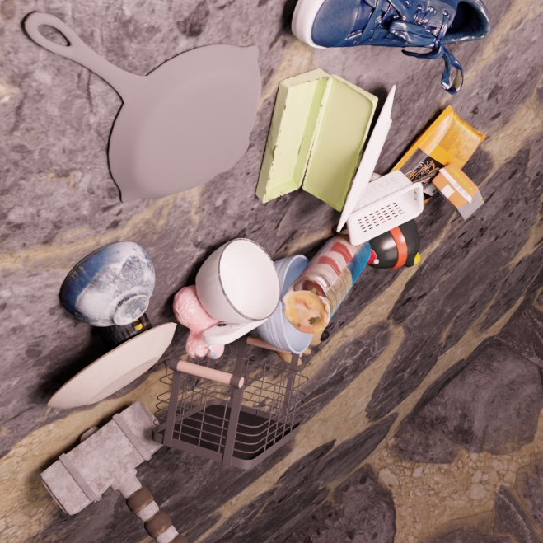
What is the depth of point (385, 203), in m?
1.149
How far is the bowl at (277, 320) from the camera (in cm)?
116.0
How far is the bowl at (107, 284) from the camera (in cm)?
87.9
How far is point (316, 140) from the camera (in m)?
0.914
